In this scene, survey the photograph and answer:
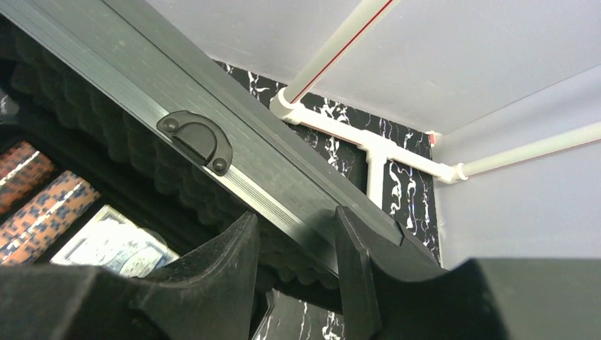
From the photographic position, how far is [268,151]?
163mm

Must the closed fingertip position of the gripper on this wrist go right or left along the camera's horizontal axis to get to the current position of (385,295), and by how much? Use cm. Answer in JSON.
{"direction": "right", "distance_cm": 1.7}

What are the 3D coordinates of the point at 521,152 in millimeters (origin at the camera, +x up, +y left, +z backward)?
(33, -357, -494)

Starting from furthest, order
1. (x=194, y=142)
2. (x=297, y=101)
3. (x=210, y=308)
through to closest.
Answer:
(x=297, y=101) > (x=194, y=142) > (x=210, y=308)

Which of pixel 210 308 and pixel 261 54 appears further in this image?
pixel 261 54

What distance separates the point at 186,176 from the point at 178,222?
0.502 ft

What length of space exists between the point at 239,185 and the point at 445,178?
53.8cm

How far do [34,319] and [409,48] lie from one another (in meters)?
0.483

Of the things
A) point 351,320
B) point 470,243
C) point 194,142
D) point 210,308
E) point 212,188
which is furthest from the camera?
point 470,243

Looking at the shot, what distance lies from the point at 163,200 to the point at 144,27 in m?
0.204

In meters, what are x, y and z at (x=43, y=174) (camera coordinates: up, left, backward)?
(-0.001, 0.241, -0.285)

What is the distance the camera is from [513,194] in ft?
1.663

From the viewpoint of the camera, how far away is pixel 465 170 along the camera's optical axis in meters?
0.576

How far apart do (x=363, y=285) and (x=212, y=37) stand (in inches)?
16.77

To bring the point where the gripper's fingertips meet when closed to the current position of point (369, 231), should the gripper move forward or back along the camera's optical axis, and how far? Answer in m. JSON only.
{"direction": "back", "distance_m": 0.043}

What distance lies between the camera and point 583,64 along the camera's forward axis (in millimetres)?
455

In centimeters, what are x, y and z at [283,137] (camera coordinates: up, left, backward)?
(1.9, 1.0, -16.7)

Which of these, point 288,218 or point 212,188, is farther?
point 212,188

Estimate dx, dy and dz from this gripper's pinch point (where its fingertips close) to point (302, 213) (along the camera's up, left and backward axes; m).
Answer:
(-0.002, -0.002, -0.010)

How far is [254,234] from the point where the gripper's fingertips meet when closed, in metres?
0.034

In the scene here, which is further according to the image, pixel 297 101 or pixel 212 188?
pixel 297 101

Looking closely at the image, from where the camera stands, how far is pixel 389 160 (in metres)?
0.565

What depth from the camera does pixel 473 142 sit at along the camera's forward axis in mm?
603

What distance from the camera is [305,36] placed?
1.365 feet

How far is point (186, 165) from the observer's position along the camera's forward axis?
0.175 m

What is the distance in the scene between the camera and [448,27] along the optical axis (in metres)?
0.398
